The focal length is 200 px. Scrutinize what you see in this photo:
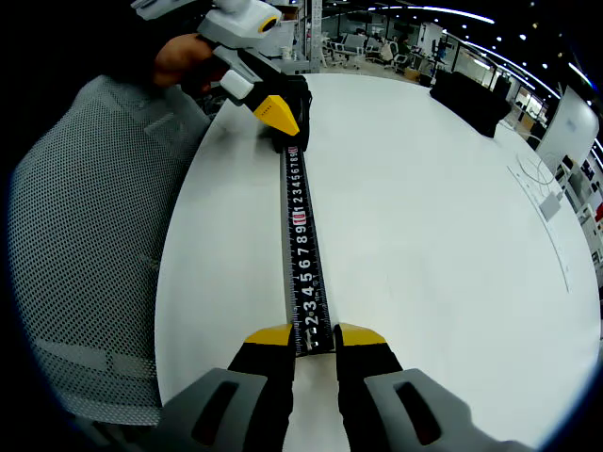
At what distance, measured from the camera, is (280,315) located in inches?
5.18

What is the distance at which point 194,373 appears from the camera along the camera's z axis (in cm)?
10.3

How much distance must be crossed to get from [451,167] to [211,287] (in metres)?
0.328

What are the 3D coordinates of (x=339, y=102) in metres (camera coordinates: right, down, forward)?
(0.058, -0.246, 0.322)

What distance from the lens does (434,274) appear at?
5.73 inches

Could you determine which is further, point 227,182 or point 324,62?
point 324,62

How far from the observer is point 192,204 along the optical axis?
0.188 metres

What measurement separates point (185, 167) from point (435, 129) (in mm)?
438

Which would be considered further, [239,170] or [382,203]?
[239,170]

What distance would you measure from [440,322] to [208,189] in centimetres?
25.9

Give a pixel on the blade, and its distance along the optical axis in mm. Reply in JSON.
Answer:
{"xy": [300, 235], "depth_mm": 150}

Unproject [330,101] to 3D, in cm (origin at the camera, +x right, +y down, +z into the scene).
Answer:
(4.1, -24.8, 32.3)

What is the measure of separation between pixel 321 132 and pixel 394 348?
26.5 centimetres

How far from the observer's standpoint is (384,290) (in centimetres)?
14.1

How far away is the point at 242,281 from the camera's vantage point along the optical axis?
5.73 inches

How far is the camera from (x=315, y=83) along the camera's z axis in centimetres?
39.5

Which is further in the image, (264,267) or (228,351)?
(264,267)

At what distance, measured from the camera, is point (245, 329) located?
0.413ft
